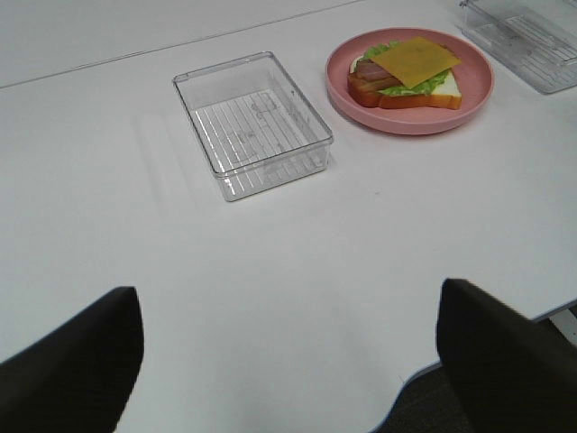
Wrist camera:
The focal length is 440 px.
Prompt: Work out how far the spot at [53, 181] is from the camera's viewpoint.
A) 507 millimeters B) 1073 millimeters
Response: A)

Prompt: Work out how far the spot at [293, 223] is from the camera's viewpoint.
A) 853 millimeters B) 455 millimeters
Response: B)

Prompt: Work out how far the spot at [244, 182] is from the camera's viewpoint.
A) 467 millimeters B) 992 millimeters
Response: A)

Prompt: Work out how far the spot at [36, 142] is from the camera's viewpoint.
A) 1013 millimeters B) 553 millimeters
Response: B)

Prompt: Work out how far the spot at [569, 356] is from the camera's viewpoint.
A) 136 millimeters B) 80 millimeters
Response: B)

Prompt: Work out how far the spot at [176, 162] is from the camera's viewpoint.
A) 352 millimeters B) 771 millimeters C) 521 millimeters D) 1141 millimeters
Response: C)

